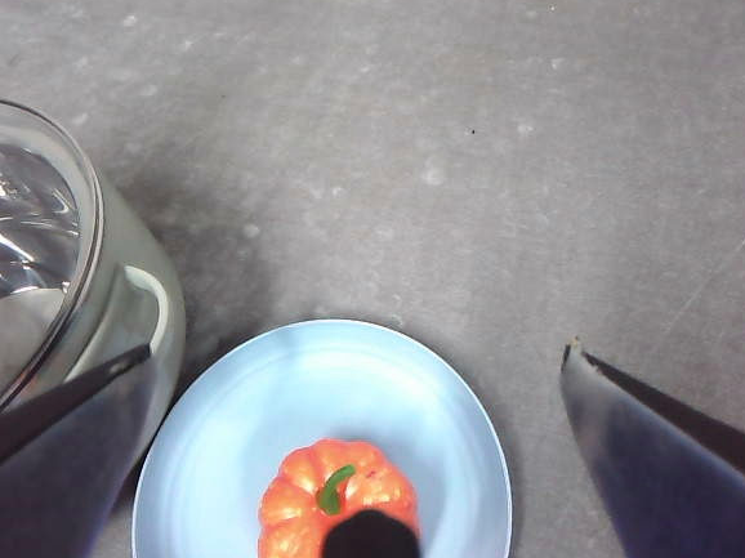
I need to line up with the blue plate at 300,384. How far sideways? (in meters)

left: 0.037

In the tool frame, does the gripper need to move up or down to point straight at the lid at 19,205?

down

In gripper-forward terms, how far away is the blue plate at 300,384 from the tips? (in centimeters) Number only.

19.5

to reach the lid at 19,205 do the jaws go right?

No.

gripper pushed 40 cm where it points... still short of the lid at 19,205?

No.

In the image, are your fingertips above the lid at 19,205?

No.

